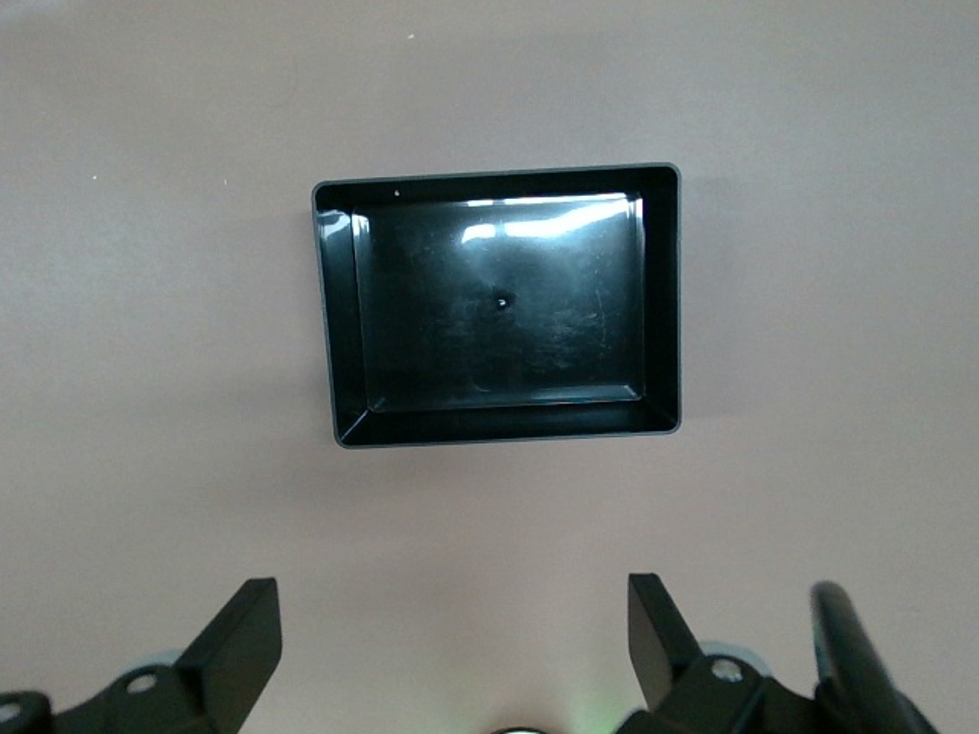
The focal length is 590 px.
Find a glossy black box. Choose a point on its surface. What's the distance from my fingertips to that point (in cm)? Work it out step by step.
Where the fingertips would meet: pixel (454, 584), depth: about 16.4 cm
Glossy black box: pixel (500, 306), depth: about 62.8 cm
Ahead = object depth - fingertip depth = 62.8 - 16.4 = 46.4 cm
Right of the fingertips: about 1.9 cm
Down from the fingertips: about -12.6 cm
Straight-line distance = sqrt(ahead^2 + right^2 + down^2) = sqrt(46.4^2 + 1.9^2 + (-12.6)^2) = 48.1 cm
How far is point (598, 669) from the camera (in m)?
0.697
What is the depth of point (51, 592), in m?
0.695
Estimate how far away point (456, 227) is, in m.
0.615
